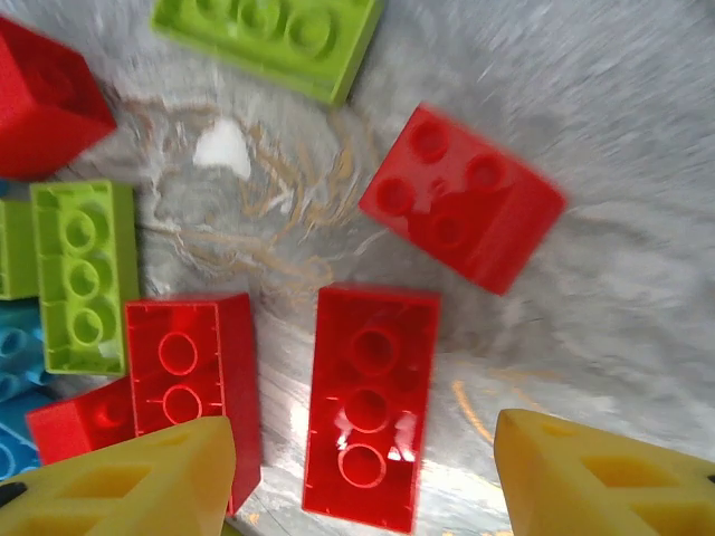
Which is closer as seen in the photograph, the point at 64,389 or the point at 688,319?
the point at 688,319

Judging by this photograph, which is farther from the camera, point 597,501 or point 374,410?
point 374,410

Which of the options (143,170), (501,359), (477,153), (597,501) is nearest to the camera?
(597,501)

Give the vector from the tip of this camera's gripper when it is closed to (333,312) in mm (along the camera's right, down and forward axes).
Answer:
(-8, -23, 26)

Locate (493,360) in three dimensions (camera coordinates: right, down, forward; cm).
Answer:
(4.0, 2.7, 13.0)

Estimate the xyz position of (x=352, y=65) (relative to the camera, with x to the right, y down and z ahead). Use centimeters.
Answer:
(-0.2, -5.7, 12.2)

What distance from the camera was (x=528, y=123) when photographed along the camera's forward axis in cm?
12.3

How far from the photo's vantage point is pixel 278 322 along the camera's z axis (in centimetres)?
14.4

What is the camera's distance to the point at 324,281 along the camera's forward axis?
13.9 centimetres

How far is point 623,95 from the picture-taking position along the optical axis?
117 millimetres

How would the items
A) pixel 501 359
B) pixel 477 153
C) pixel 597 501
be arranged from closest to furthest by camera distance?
pixel 597 501 → pixel 477 153 → pixel 501 359

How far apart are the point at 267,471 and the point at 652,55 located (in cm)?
17.1

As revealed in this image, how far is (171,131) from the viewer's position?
0.481 feet

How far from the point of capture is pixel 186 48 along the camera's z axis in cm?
14.3

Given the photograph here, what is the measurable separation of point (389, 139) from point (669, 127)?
7.6 cm

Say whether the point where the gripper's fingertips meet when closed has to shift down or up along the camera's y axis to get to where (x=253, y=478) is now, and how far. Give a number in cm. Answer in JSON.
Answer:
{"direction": "down", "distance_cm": 3.2}

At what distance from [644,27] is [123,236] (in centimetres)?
16.5

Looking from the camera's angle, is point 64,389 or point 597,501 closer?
point 597,501

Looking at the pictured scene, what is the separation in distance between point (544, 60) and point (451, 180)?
1.82 inches

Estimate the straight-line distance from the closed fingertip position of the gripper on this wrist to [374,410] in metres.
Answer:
0.027

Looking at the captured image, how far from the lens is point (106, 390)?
0.134 metres

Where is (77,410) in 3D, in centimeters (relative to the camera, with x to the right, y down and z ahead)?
(-8.2, 4.1, 12.6)

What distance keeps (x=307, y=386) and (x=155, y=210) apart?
0.080m

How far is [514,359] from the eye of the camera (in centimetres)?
12.9

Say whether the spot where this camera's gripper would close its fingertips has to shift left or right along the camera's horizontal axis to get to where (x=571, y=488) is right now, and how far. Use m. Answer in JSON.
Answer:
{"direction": "right", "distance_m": 0.029}

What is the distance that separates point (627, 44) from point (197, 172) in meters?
0.133

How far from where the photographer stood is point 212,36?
13.3 centimetres
